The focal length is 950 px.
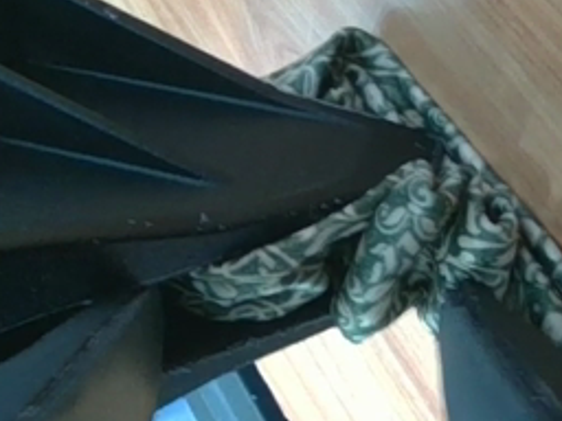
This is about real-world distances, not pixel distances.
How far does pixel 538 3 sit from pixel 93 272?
0.07 metres

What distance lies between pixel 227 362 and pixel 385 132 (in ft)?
0.15

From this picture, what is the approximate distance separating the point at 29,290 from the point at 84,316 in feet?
0.03

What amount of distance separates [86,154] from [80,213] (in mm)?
13

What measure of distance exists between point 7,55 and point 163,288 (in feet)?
0.16

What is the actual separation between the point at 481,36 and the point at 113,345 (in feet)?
0.22

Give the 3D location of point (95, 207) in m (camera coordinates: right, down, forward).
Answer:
(-0.027, -0.001, 0.136)

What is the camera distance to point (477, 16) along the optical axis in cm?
13.5

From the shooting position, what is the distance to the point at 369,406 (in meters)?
0.25

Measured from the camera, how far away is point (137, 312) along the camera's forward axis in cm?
13.0

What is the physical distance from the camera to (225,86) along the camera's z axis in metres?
0.16

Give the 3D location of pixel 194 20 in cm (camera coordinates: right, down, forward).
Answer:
(-2.4, -5.2, 25.8)

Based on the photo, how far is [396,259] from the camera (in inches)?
5.73

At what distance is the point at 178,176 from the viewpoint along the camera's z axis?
5.61 inches

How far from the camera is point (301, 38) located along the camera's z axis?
0.20 meters

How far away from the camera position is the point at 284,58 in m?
0.21

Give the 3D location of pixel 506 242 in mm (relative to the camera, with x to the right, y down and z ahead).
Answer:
(34, 5, 143)

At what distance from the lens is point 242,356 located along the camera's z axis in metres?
0.16
